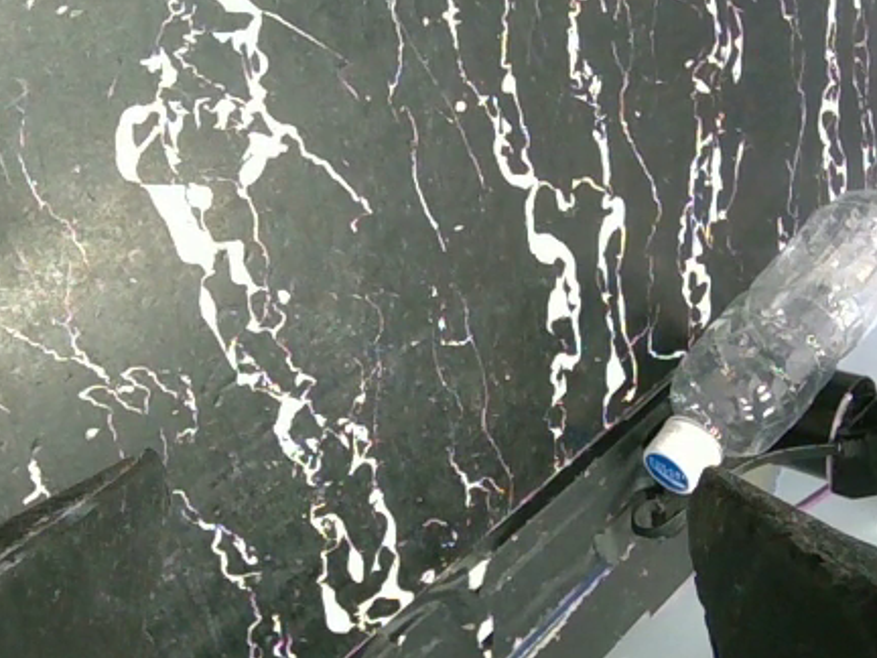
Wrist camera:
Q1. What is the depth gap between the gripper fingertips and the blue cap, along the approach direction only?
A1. approx. 15.3 centimetres

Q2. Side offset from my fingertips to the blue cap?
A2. 11.7 centimetres right

